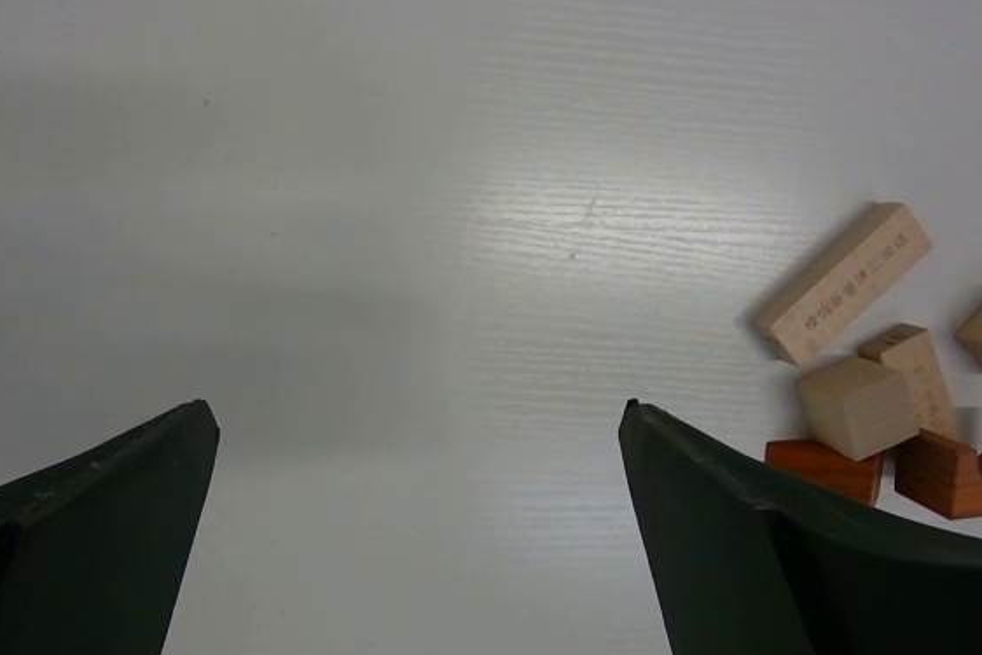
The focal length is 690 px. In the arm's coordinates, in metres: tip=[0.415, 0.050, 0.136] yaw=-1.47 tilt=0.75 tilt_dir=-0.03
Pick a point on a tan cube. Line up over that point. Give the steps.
Tan cube: pixel (855, 400)
Where the gripper would land: (391, 336)
Offset right in the image: about 0.185 m
Offset up in the image: about -0.028 m
Image right, in the arm's axes = (cos(yaw), sin(yaw)) = (cos(-1.47), sin(-1.47)) = (0.101, -0.995)
Image up, in the arm's axes = (-sin(yaw), cos(yaw)) = (0.995, 0.101)
Move = offset right * image right + offset up * image up = 0.185 * (0.101, -0.995) + (-0.028) * (0.995, 0.101) = (-0.009, -0.187) m
Target = tip + move = (0.415, 0.050) + (-0.009, -0.187) = (0.406, -0.137) m
Distance to move = sqrt((-0.009)^2 + (-0.187)^2) = 0.187 m
Lined up before the move (within 0.02 m)? 0.187 >= 0.02, so no
